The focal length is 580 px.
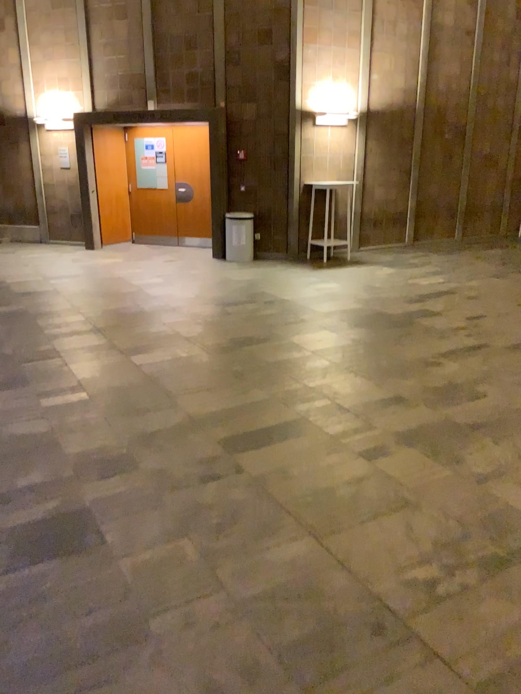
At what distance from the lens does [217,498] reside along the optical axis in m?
2.64

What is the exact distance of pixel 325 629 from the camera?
6.29 feet

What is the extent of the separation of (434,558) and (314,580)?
0.49 metres

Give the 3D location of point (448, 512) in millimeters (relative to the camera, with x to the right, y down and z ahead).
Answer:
(832, 765, 2545)

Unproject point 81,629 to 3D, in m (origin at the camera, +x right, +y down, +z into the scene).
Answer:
(-0.59, 0.96, 1.91)

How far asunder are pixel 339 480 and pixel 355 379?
4.43 feet

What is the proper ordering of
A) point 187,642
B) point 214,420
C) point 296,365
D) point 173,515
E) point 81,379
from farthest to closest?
point 296,365
point 81,379
point 214,420
point 173,515
point 187,642

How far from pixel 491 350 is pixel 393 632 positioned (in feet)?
10.3

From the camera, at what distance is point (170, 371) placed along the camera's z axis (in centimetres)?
419

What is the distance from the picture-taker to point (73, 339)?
4902 millimetres

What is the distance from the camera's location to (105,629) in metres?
1.91

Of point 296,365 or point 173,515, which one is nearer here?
point 173,515

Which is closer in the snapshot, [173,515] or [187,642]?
[187,642]

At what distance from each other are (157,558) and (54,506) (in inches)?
24.8

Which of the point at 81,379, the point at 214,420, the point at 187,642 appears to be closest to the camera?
the point at 187,642

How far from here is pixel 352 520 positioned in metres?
2.49

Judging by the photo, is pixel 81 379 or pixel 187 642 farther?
pixel 81 379

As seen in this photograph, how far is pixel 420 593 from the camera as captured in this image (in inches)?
81.6

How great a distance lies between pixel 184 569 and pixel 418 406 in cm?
197

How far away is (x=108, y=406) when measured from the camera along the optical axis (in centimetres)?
361

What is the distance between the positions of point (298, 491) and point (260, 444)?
492mm

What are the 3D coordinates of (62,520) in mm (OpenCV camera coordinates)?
(-850, 782, 2486)

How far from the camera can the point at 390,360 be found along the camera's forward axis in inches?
174
